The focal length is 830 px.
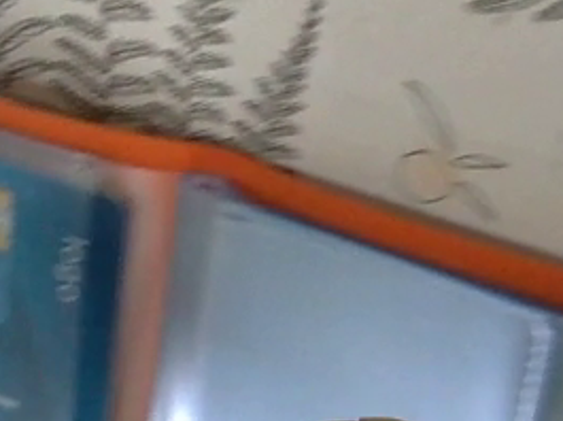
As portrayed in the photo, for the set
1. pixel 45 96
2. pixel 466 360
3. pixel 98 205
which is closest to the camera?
pixel 466 360

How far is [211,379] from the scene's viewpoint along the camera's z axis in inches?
5.34

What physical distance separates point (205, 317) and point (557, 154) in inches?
2.37

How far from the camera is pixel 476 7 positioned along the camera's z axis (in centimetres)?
10.9

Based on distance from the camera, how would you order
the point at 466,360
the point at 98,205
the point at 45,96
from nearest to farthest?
the point at 466,360
the point at 98,205
the point at 45,96

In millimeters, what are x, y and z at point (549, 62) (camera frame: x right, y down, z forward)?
(35, -19, 106)

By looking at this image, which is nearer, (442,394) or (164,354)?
(442,394)

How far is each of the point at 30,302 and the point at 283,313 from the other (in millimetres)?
48

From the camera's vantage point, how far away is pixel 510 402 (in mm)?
108

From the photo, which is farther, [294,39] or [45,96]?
[45,96]

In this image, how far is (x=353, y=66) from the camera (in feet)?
0.399

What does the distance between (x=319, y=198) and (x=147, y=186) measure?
0.028 meters

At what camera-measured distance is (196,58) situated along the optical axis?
13.7 cm

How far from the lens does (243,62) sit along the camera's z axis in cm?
13.2

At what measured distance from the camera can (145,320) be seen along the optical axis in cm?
13.9

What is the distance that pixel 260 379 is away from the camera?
13.0 centimetres

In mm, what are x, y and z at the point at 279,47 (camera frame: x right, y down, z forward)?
(0, -25, 128)

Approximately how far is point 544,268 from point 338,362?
0.107ft

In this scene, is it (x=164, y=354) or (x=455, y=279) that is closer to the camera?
(x=455, y=279)

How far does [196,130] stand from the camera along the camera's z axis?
14.0cm

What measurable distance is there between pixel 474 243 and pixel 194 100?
0.053 metres

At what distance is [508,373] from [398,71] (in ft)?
0.145

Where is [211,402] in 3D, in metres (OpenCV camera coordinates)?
(-0.011, 0.030, 0.137)
